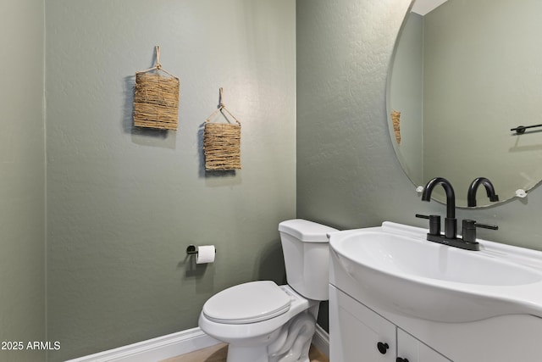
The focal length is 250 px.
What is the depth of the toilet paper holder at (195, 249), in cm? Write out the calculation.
Endpoints: (186, 250), (216, 249)
Physical size ≈ 19.0 cm
Size in pixels = sqrt((216 - 186)^2 + (250 - 249)^2) = 30 px
Distance from the camera = focal length * physical size / size in pixels = 250 * 19.0 / 30 = 158.3 cm
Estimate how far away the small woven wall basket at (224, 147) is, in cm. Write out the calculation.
Endpoints: (221, 122), (221, 171)
Physical size ≈ 30.3 cm
Size in pixels = 171 - 122 = 49 px
Distance from the camera = focal length * physical size / size in pixels = 250 * 30.3 / 49 = 154.6 cm
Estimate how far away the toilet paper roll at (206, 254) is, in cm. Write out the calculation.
Endpoints: (195, 255), (215, 255)
Physical size ≈ 12.0 cm
Size in pixels = 215 - 195 = 20 px
Distance from the camera = focal length * physical size / size in pixels = 250 * 12.0 / 20 = 150.0 cm
